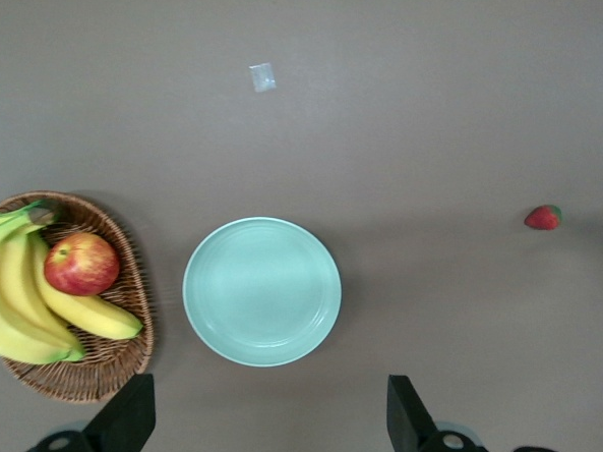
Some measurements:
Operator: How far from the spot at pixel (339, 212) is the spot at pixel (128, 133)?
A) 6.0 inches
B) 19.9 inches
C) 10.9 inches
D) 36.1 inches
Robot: C) 10.9 inches
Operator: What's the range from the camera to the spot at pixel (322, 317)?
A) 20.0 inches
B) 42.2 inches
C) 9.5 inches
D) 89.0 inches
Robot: A) 20.0 inches
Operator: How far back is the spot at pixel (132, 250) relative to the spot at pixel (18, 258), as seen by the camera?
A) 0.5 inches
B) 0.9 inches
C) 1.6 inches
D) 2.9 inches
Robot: D) 2.9 inches
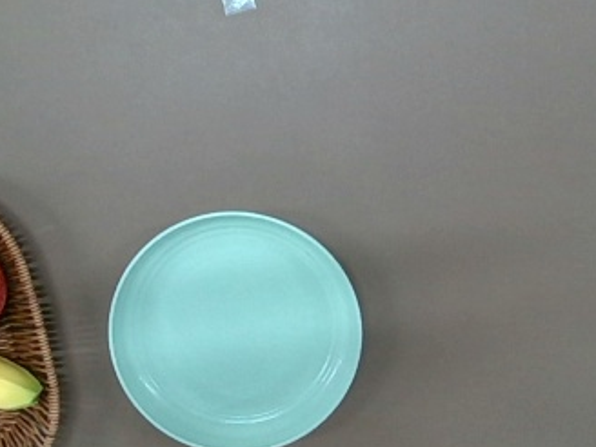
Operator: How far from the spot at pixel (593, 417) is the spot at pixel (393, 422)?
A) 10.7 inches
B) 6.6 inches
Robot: B) 6.6 inches
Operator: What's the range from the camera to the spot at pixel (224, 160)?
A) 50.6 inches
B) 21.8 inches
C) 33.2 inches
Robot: B) 21.8 inches
